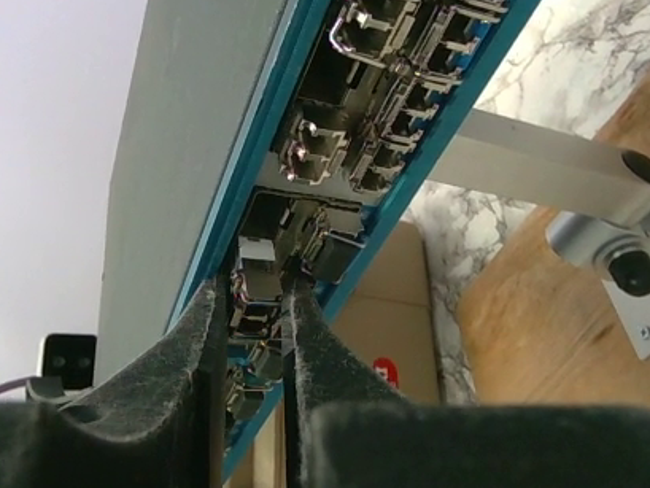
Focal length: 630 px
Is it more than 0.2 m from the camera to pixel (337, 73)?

no

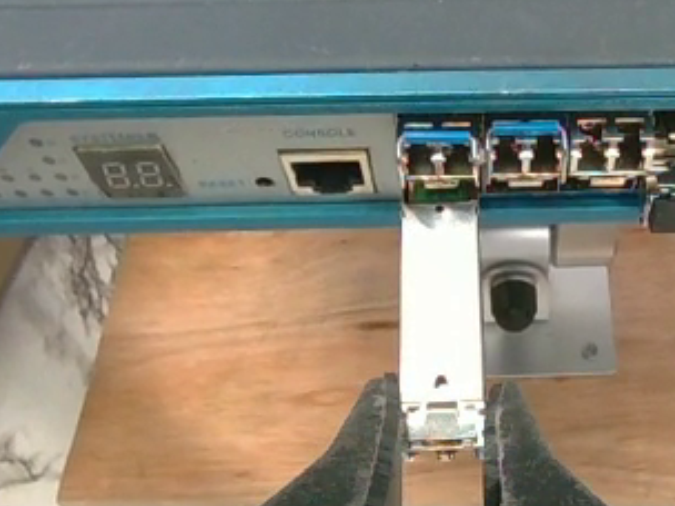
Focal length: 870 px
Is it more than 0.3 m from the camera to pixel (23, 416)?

yes

